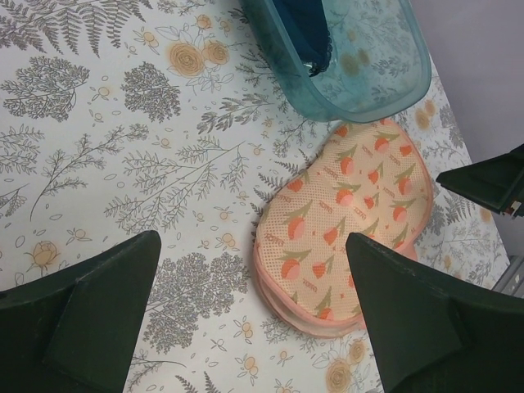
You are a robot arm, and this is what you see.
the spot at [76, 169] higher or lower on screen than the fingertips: Higher.
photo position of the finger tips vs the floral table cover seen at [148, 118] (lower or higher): Lower.
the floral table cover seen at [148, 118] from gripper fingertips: 22.3 centimeters.
